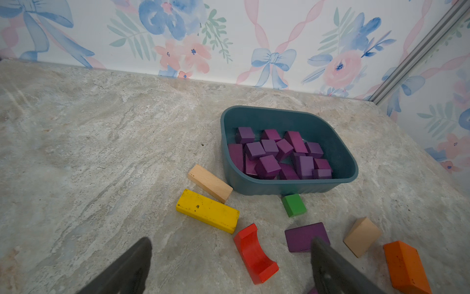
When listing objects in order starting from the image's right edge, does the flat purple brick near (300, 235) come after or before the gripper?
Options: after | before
before
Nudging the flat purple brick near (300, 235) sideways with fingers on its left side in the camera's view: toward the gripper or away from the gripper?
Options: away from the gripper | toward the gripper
away from the gripper
